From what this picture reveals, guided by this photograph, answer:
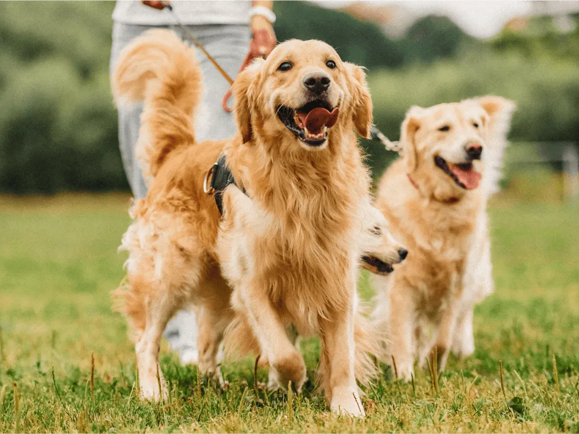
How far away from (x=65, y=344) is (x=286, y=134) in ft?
8.72

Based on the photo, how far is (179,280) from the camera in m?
3.27

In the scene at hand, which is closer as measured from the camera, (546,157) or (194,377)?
(194,377)

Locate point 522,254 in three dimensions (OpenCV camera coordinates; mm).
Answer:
(3403, 554, 9482)

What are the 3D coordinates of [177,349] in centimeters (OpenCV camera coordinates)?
(-76, 90, 435)

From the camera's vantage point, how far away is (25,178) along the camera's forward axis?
2043cm

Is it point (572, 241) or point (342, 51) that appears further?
point (572, 241)

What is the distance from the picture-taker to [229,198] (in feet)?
9.61

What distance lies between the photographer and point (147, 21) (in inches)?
149

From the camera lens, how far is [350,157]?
9.45ft

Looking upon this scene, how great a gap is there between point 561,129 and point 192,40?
21036 millimetres

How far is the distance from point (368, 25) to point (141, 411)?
33.6 ft

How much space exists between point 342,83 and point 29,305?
458cm

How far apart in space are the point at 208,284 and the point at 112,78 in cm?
128

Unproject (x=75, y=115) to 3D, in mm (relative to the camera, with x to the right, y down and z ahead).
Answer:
(-6985, -3311, 20917)

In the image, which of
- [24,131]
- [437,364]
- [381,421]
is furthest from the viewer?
[24,131]

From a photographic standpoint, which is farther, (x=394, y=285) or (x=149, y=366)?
(x=394, y=285)

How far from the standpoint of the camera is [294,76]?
2653mm

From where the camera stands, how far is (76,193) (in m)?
21.1

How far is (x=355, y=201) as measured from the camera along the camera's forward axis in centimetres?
290

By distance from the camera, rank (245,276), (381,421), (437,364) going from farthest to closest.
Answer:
(437,364), (245,276), (381,421)

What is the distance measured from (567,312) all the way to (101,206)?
59.2ft

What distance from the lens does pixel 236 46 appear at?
3.80 m
